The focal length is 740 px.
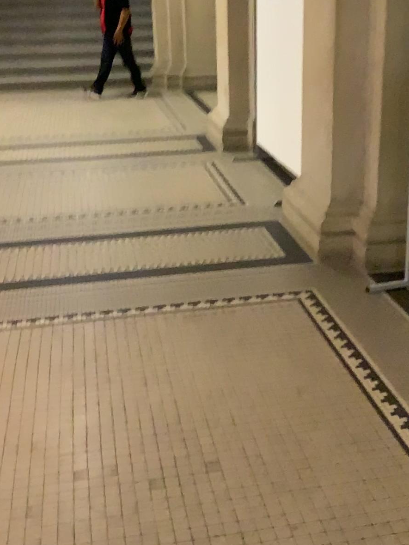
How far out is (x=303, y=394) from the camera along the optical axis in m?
2.68

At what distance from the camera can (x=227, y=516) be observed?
212 cm

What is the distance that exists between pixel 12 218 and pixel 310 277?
198 cm

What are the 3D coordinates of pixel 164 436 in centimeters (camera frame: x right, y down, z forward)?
(-13, 53, 247)

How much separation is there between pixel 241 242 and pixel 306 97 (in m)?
0.88

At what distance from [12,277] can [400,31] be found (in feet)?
7.28

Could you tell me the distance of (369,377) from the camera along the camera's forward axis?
276 centimetres

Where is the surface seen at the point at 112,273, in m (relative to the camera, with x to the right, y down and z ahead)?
(-0.46, 0.00, 3.73)

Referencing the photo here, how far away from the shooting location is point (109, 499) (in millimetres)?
2202

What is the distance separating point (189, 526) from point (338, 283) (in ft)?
5.75

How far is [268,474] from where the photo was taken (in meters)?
2.28

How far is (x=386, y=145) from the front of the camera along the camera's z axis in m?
3.54

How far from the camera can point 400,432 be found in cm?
244

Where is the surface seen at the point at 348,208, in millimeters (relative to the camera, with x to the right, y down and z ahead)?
(734, -329, 3754)

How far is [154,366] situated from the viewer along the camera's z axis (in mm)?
2896

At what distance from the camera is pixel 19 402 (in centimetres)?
270
